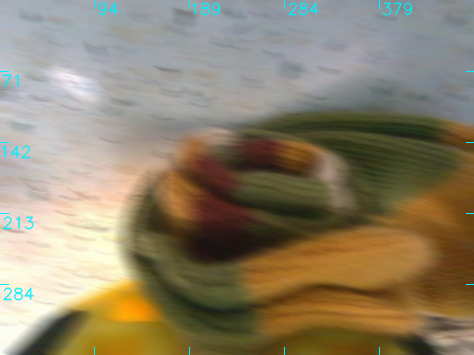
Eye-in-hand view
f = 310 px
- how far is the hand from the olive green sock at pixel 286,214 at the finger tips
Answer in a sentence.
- The olive green sock at pixel 286,214 lies roughly 3.8 cm from the fingertips.
